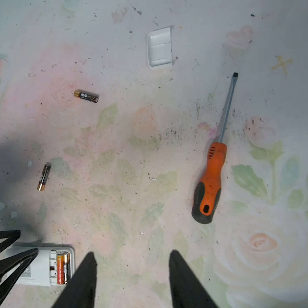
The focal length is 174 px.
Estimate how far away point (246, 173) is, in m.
0.24
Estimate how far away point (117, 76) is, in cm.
29.2
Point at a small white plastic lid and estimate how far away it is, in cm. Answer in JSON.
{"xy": [159, 46], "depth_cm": 27.3}
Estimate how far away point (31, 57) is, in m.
0.34
